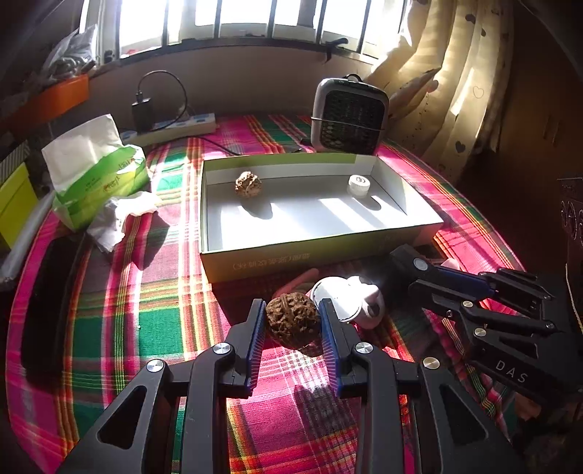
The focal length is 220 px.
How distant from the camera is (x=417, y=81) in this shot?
1.343 feet

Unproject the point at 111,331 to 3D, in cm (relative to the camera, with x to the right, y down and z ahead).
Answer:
(-14.1, 6.5, 12.6)

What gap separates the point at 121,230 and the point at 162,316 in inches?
4.06

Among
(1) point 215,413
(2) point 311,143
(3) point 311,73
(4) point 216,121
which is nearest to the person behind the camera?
(1) point 215,413

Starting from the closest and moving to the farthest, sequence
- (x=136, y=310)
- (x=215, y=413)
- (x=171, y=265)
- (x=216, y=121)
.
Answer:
(x=215, y=413), (x=136, y=310), (x=171, y=265), (x=216, y=121)

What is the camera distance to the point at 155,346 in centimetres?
12.7

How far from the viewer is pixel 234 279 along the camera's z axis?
0.173 meters

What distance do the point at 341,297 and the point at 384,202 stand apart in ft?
0.601

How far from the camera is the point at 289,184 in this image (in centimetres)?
27.0

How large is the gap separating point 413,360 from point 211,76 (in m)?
0.660

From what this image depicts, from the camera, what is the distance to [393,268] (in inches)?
6.20

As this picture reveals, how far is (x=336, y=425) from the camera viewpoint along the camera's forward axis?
10.7cm

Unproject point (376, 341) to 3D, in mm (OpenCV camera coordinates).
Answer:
(64, 70, 150)

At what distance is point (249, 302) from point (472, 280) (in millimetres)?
170

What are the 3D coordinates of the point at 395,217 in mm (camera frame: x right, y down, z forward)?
(128, -37, 251)

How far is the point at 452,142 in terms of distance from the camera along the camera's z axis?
2.153 ft

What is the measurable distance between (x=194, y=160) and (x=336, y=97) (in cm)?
23.1

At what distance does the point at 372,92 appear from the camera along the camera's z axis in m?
0.259

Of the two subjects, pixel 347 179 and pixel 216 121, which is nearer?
pixel 347 179

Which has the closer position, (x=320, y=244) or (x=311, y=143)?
(x=320, y=244)

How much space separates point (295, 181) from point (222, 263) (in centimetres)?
16.5

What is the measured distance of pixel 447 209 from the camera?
29.6 cm

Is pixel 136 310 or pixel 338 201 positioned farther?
pixel 338 201
